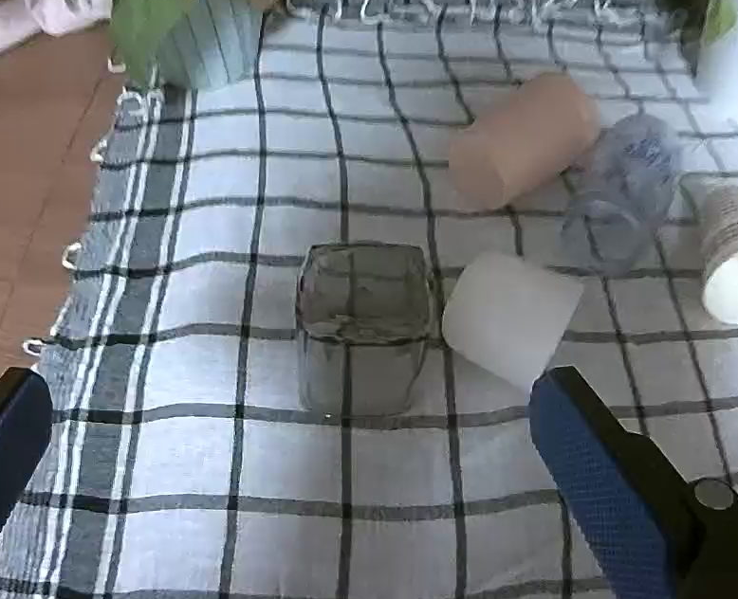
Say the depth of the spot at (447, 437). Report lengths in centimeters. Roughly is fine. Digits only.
32
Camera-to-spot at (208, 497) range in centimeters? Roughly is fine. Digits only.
29
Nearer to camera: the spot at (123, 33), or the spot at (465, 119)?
spot at (123, 33)
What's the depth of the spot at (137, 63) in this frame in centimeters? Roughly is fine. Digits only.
36
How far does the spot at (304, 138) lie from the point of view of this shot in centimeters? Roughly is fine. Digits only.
44
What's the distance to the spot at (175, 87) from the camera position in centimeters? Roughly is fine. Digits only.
48
